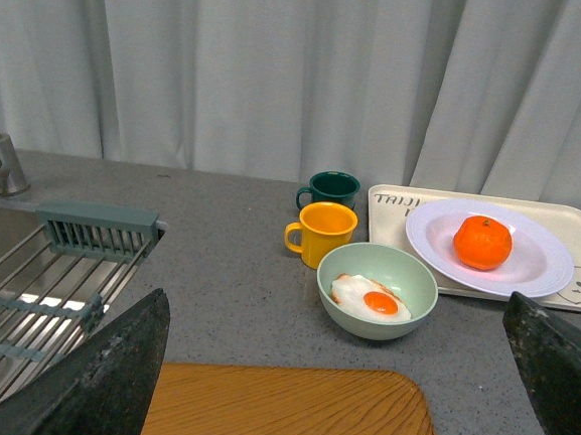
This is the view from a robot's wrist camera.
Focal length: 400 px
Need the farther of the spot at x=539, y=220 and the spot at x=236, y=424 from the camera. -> the spot at x=539, y=220
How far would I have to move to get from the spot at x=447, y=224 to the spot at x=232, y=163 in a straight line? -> 40.0 cm
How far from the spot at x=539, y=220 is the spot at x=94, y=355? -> 76.6 cm
